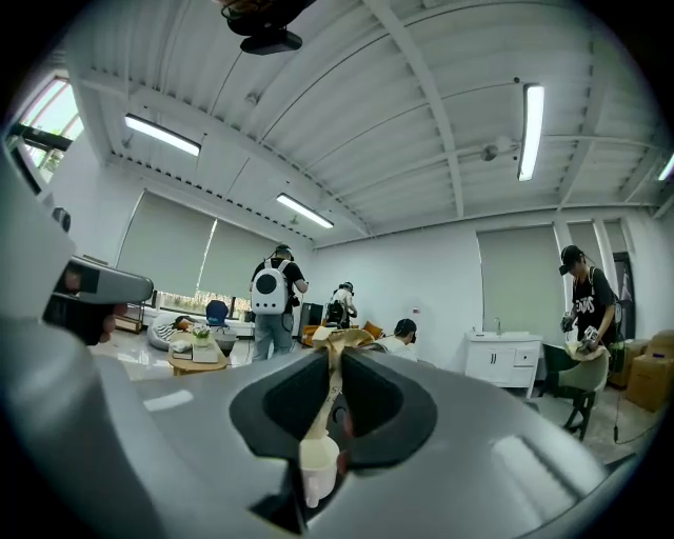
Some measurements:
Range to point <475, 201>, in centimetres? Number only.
203.8
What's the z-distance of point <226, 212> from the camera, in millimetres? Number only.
2971
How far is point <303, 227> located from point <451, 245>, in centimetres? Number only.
334.7
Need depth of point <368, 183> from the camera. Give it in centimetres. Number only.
217.4
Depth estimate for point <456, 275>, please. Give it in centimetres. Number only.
232.0
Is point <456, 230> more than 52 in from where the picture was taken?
yes
